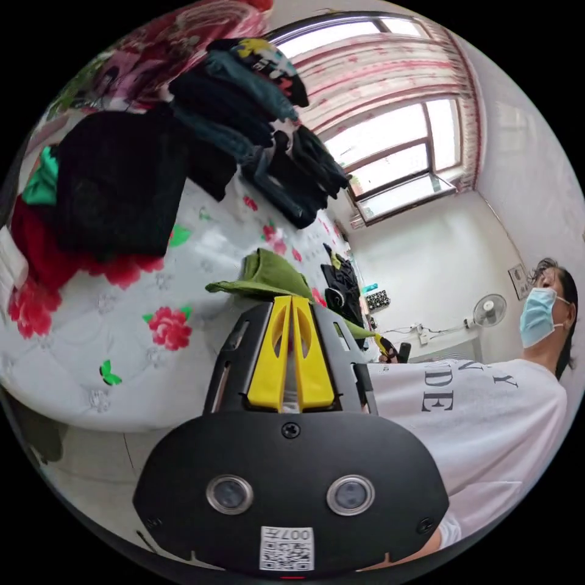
<question>Please compare the spot at pixel (381, 313) and the spot at pixel (359, 244) and say which is nearer to the camera.</question>
<answer>The spot at pixel (381, 313)</answer>
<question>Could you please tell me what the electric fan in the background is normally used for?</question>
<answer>It is normally used to move air and keep people cool.</answer>
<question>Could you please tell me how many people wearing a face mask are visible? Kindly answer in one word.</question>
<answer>One</answer>
<question>Between the bed at (152, 372) and the spot at pixel (189, 256), which is nearer the lens?</question>
<answer>The bed at (152, 372)</answer>
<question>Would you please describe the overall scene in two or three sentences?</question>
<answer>This is a wide fisheye view of a bright room, where dark clothes are piled on a white surface with a red floral pattern. A gripper with yellow jaws is in the foreground near a green piece of fabric. A person in a white printed shirt is on the right, and a window with striped curtains is in the background.</answer>
<question>From the spot at pixel (189, 256), how far is the bed at (152, 372)?</question>
<answer>0.8 feet</answer>
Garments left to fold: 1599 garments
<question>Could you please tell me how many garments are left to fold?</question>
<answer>1599 garments</answer>
